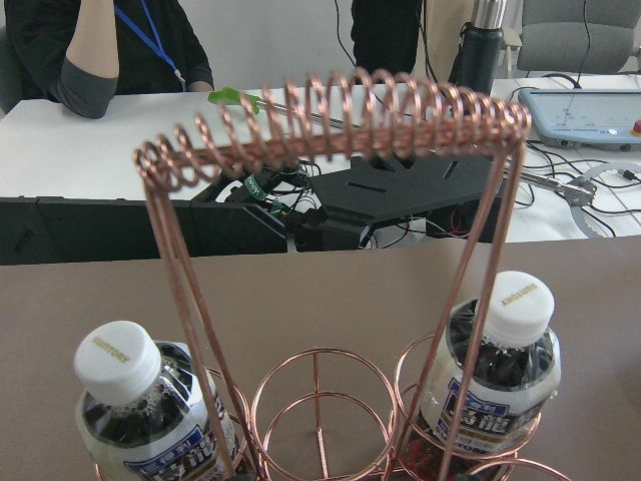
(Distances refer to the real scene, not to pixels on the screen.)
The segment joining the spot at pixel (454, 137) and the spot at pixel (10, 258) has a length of 0.653 metres.
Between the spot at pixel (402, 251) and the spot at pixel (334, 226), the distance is 0.083 metres.
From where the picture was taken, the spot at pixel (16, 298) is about 0.488 metres away.
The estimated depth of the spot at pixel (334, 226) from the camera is 0.545 metres.
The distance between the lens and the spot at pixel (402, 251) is 0.533 metres.
